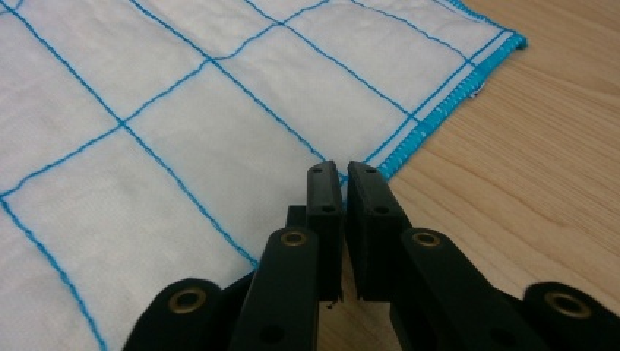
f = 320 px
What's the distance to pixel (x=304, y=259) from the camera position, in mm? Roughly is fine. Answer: approximately 63 mm
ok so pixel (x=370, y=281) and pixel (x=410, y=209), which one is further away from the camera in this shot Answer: pixel (x=410, y=209)
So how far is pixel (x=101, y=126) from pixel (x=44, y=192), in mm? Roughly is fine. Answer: approximately 32 mm
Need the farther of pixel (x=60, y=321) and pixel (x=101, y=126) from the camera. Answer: pixel (x=101, y=126)
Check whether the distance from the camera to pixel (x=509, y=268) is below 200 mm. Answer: yep
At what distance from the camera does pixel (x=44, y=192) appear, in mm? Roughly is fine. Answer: approximately 113 mm
